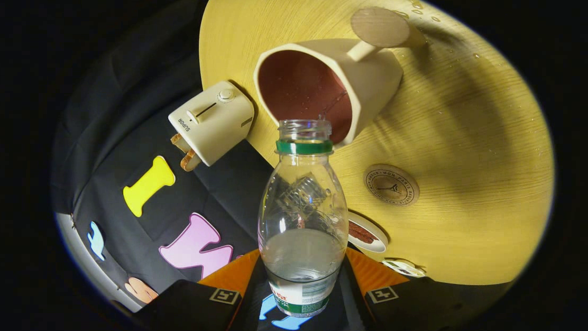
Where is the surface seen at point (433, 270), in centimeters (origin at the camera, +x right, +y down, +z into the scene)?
(42.5, 35.8, 29.5)

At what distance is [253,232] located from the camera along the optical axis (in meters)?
0.540

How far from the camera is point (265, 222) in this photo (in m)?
0.091

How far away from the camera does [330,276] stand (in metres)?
0.089

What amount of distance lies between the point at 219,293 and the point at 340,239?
80 mm

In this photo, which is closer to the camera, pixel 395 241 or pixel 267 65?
pixel 267 65

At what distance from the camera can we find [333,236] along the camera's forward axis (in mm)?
88

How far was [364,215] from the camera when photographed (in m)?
0.380

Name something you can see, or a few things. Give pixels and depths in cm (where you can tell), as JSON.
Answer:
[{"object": "bottle", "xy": [302, 221], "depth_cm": 8.4}, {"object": "toaster", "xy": [211, 121], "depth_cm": 28.0}, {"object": "table", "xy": [465, 157]}, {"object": "cup", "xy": [327, 85], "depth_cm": 12.7}]

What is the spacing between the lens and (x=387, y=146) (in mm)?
188

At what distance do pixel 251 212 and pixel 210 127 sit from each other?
15.15 inches

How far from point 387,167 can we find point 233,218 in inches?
20.31

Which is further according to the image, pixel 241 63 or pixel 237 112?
pixel 237 112

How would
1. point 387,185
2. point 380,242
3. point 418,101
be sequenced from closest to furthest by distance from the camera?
point 418,101, point 387,185, point 380,242

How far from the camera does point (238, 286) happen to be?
74 mm

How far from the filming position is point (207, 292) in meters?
0.057

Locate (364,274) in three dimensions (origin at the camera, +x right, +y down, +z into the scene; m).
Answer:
(0.044, 0.078, 0.082)

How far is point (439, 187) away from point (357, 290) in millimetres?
186
